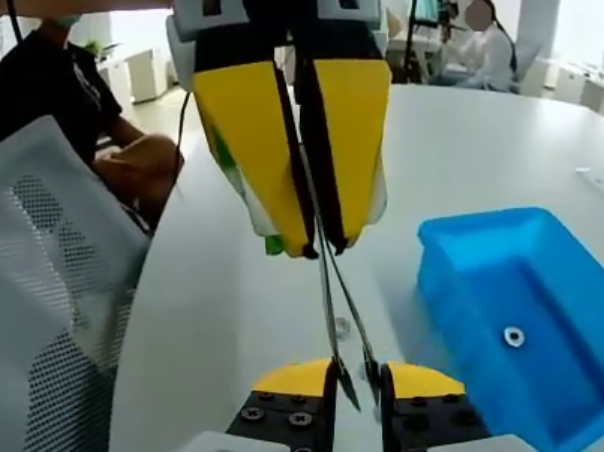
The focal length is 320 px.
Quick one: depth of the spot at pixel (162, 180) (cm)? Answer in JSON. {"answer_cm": 79.2}
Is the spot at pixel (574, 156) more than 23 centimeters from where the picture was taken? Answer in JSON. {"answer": true}
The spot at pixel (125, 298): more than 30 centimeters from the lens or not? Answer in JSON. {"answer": false}
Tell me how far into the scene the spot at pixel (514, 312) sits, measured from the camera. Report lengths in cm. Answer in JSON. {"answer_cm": 18.6}
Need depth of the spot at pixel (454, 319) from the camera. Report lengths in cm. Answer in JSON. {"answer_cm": 16.3}
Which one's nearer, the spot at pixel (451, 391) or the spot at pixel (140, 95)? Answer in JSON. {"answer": "spot at pixel (451, 391)"}
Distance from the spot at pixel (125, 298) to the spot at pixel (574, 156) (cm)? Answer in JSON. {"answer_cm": 67.1}
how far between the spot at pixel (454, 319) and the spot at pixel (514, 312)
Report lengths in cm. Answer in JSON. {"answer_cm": 6.9}
